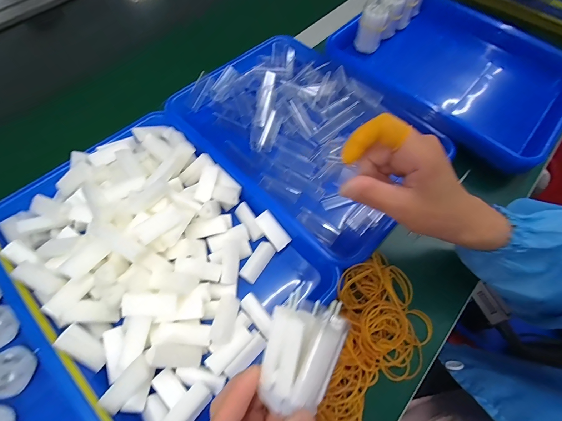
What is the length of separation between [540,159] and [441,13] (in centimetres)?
32.7

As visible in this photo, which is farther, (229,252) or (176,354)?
(229,252)

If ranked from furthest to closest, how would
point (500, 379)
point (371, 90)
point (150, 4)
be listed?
point (150, 4) → point (371, 90) → point (500, 379)

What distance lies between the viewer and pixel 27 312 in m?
0.26

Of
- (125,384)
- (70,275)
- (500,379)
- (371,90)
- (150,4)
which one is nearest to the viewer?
(125,384)

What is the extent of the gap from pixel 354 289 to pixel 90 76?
6.483 ft

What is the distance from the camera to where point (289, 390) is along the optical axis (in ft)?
0.56

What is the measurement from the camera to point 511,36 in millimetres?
465

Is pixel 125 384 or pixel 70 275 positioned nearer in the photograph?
pixel 125 384

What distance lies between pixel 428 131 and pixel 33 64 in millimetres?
2017

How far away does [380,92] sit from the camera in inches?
16.07

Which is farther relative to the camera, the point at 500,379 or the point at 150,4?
the point at 150,4

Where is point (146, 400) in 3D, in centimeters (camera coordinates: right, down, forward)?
(-11.6, 16.3, 24.4)

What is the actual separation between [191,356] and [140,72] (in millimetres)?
1892

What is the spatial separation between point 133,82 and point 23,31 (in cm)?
50.7

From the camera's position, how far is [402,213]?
0.721 ft

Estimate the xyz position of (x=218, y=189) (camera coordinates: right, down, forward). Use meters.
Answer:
(-0.074, -0.025, 0.339)

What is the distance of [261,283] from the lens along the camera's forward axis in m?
0.31

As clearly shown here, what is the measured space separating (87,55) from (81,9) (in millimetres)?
216

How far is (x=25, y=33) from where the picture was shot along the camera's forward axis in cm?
141.5

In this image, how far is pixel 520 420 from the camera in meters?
0.23

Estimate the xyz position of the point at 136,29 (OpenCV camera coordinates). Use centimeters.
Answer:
(-82.4, -103.1, 161.8)

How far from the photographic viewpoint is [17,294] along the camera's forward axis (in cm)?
26.4
